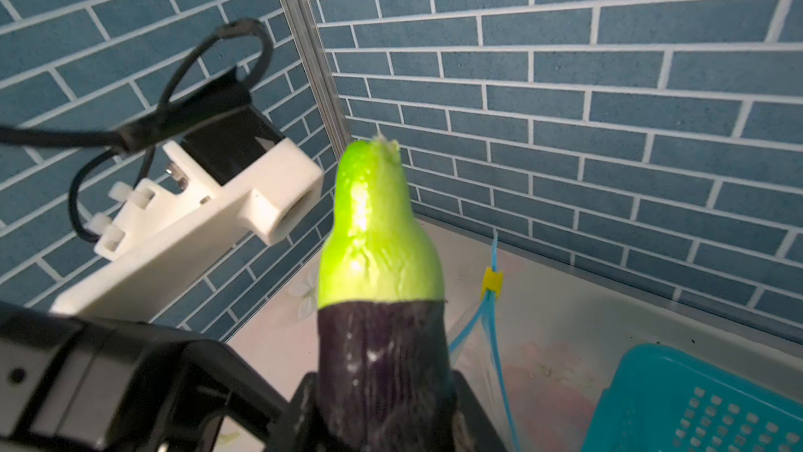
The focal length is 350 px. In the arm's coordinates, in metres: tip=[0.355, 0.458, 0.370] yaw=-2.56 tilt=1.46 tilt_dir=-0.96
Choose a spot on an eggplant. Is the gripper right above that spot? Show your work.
Eggplant: pixel (381, 349)
Spot straight below the gripper: (375, 390)
Gap right in the picture ≈ 0.009 m
Gap up in the picture ≈ -0.007 m, ignoring height (the point only appears above the landing spot because of the viewpoint)
Picture right, in the arm's axes = (cos(yaw), sin(yaw)) = (cos(-2.56), sin(-2.56)) = (-0.836, -0.549)
Picture up, in the arm's axes = (-sin(yaw), cos(yaw)) = (0.549, -0.836)
Move = gap right × picture right + gap up × picture up = 0.009 × (-0.836, -0.549) + (-0.007) × (0.549, -0.836) = (-0.011, 0.001) m
Target = tip + move = (0.355, 0.458) + (-0.011, 0.001) = (0.344, 0.459) m
Length of the move = √((-0.011)² + 0.001²) = 0.011 m
Lined up (within 0.02 m)? 0.011 < 0.02, so yes
